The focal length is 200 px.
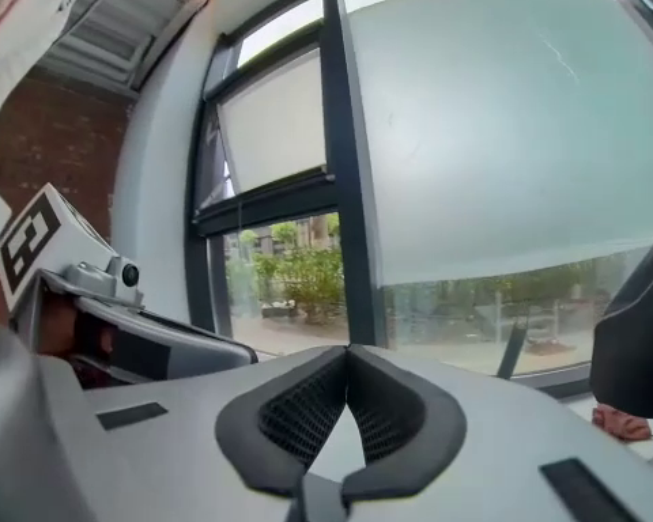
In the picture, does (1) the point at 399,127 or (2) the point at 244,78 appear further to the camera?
(2) the point at 244,78

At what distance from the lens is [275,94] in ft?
2.792

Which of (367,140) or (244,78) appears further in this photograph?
(244,78)

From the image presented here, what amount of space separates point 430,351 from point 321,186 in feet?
2.021

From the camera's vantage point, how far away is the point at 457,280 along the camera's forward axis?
0.515 m

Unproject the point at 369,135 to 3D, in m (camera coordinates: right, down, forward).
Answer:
(0.138, -0.425, 0.608)

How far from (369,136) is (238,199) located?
1.868 feet

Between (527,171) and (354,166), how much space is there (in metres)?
0.512

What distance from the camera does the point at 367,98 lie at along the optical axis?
60.1 centimetres

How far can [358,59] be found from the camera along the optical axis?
609mm

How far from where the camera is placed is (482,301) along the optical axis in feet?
1.590

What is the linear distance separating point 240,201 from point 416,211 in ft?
2.223

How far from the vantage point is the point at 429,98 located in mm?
505

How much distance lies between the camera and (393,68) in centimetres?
54.8

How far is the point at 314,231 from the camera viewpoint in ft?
2.428

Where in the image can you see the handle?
(513, 347)

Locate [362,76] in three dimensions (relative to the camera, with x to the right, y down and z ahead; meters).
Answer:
(0.120, -0.704, 0.603)
